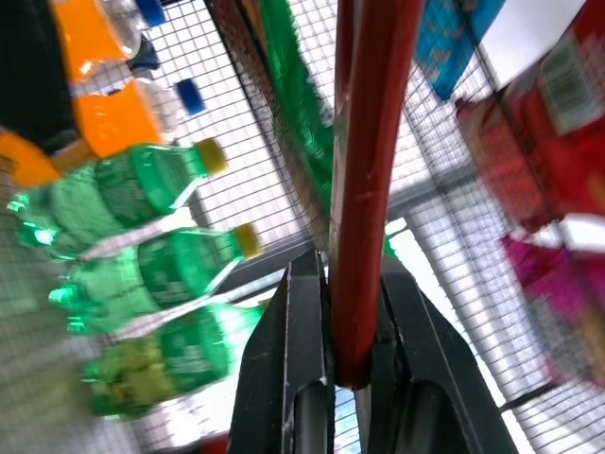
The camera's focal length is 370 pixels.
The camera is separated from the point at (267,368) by 0.06 metres.
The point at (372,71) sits 0.05 metres from the camera.
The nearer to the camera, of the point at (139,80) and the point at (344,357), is the point at (344,357).
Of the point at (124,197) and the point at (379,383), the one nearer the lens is the point at (379,383).
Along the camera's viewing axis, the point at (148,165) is 0.26 metres out.
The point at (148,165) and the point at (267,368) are 0.24 metres apart.
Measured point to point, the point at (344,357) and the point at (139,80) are 0.30 metres apart.
